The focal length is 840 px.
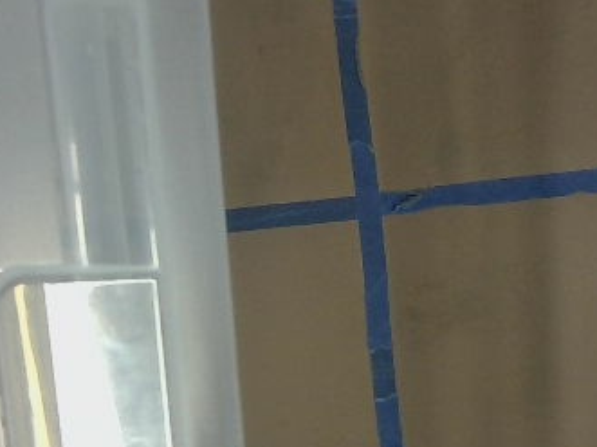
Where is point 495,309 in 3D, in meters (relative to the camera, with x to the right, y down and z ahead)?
(0.083, 0.036, 0.352)

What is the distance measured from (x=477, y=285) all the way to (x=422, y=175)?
5.2 centimetres

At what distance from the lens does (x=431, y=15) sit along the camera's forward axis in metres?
0.339

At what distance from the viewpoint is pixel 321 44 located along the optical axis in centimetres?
34.3

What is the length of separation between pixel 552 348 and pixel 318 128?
13.6 centimetres

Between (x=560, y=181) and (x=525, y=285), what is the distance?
4.5 centimetres

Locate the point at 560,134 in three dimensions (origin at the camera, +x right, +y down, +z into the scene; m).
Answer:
(0.106, -0.036, 0.341)

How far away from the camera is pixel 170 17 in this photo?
19.3 centimetres

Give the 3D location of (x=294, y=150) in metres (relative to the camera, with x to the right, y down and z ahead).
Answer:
(-0.001, -0.030, 0.349)

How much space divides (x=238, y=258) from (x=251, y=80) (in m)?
0.074

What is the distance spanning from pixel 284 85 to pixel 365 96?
0.033 metres

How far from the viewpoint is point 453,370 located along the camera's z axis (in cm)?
35.6

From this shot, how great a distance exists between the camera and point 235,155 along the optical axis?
351mm

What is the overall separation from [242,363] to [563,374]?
138mm

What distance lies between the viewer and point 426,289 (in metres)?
0.353

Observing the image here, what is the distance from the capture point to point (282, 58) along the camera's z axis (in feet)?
1.130

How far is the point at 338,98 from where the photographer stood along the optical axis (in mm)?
345

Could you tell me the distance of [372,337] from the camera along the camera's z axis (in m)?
0.357
